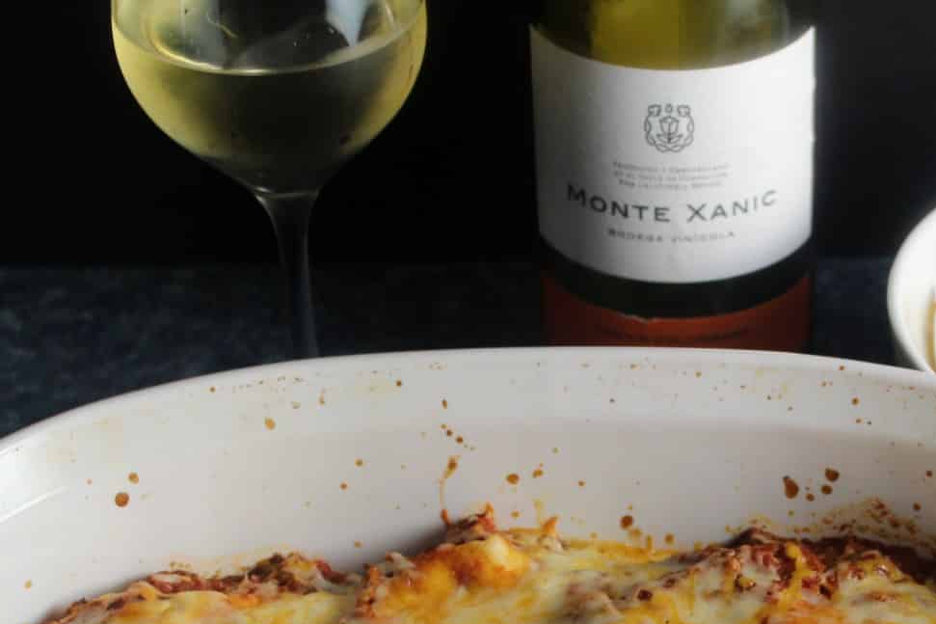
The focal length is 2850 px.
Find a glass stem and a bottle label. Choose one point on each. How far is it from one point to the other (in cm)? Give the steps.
Glass stem: pixel (295, 262), depth: about 80.9 cm
Bottle label: pixel (675, 162), depth: about 77.2 cm
Difference in the image plane: about 10.9 cm
Depth difference = 80.9 - 77.2 = 3.7 cm
Straight-line distance = sqrt(difference in the image plane^2 + depth difference^2) = sqrt(10.9^2 + 3.7^2) = 11.5 cm
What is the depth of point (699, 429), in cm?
71.7
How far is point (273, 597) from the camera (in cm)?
71.0
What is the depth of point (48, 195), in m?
0.933
